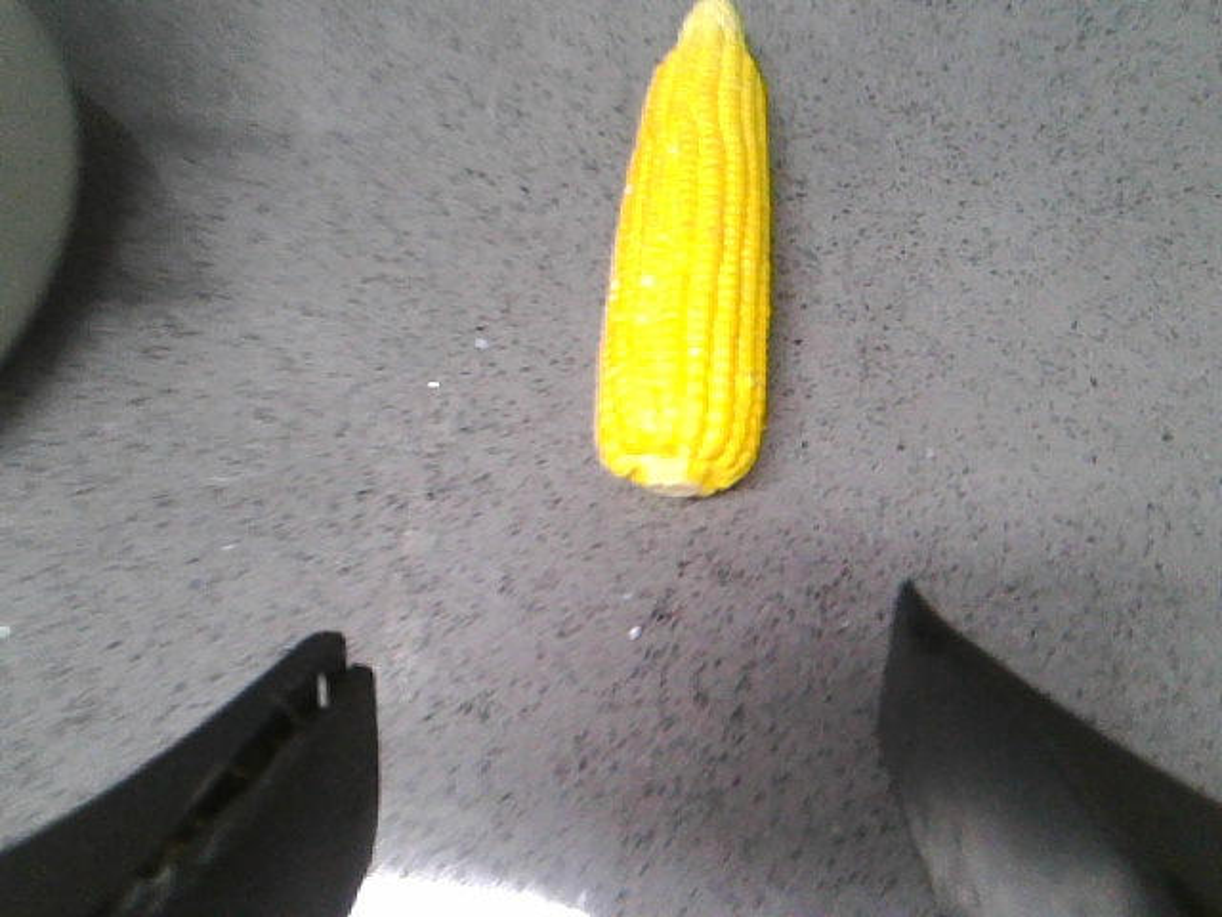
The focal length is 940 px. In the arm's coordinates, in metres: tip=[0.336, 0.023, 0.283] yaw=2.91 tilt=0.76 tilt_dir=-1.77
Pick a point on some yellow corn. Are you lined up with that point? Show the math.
Yellow corn: at (684, 325)
Spot straight below the gripper: (651, 774)
Offset right in the image ≈ 0.015 m
Offset up in the image ≈ 0.122 m
Image right, in the arm's axes = (cos(yaw), sin(yaw)) = (cos(2.91), sin(2.91)) = (-0.973, 0.230)
Image up, in the arm's axes = (-sin(yaw), cos(yaw)) = (-0.230, -0.973)
Move = offset right × image right + offset up × image up = 0.015 × (-0.973, 0.230) + 0.122 × (-0.230, -0.973) = (-0.043, -0.115) m
Target = tip + move = (0.336, 0.023) + (-0.043, -0.115) = (0.293, -0.092) m
Length of the move = √((-0.043)² + (-0.115)²) = 0.123 m
Lined up (within 0.02 m)? 0.123 ≥ 0.02, so no
